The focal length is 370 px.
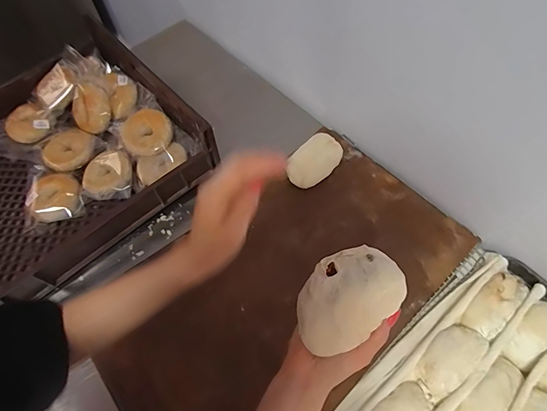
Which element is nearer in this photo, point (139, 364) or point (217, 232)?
point (217, 232)

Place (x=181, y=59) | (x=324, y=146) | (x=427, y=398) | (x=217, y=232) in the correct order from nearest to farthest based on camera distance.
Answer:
(x=217, y=232), (x=427, y=398), (x=324, y=146), (x=181, y=59)

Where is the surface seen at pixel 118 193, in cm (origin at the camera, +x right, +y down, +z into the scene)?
(-31.3, -2.5, 74.4)

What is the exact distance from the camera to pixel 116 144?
2.595 feet

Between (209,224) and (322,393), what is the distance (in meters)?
0.20

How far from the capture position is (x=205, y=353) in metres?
0.61

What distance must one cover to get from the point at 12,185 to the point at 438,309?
880 millimetres

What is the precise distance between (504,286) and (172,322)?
574 mm

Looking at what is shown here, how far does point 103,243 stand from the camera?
0.71 m

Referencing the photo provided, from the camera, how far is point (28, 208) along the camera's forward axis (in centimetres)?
71.2

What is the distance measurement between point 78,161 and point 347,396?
2.219ft

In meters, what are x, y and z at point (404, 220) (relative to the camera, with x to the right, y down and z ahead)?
(0.260, 0.030, 0.729)

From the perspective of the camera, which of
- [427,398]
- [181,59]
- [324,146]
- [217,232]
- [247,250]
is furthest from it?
[181,59]

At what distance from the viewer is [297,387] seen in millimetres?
364

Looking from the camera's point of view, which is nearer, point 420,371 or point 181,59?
point 420,371

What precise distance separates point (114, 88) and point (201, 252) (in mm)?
617

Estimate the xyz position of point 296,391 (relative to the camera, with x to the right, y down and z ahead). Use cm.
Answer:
(2.3, 18.3, 36.3)

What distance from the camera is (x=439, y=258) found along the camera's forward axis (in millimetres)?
684

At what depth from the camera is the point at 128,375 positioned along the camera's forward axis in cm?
57.1

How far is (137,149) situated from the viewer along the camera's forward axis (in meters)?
0.76

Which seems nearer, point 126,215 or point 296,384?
point 296,384

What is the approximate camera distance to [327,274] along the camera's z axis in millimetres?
359

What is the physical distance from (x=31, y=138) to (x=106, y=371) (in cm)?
54.1
